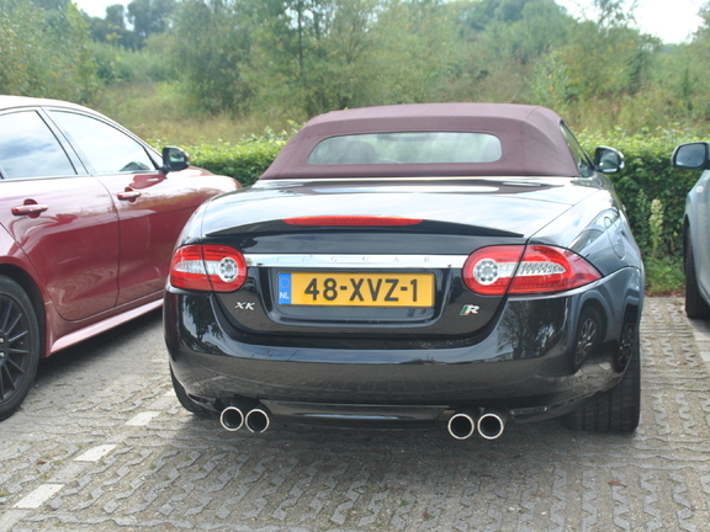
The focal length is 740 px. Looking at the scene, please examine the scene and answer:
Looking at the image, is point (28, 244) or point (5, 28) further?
point (5, 28)

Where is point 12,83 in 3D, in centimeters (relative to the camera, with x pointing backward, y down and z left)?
(-2368, -580, 1083)

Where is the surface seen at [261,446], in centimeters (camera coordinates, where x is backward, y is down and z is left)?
(-327, 79, 41)

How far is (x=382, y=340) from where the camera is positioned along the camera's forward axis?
245 cm

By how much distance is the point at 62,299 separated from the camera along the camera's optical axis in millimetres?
4178

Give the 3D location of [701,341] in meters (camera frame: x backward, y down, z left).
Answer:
(-4.76, 0.49, -2.23)

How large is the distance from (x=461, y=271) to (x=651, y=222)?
5.25 metres

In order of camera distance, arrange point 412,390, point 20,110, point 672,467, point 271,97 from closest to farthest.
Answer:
point 412,390
point 672,467
point 20,110
point 271,97

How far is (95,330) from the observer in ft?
14.8

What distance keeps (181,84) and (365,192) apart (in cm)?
3780

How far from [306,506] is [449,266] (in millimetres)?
1030

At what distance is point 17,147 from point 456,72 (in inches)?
1774

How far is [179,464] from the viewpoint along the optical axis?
10.1 ft

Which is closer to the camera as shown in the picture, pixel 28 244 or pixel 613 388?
pixel 613 388

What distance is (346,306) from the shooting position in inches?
97.1

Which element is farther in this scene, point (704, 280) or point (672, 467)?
point (704, 280)

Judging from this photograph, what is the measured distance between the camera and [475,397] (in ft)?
7.97

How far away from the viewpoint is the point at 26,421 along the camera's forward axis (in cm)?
368

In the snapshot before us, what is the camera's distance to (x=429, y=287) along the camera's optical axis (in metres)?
2.40

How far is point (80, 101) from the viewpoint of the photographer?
28.9 meters

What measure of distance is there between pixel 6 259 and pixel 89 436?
0.98 m

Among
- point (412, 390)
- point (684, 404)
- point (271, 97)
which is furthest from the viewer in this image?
point (271, 97)

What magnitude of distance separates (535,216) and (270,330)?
99cm
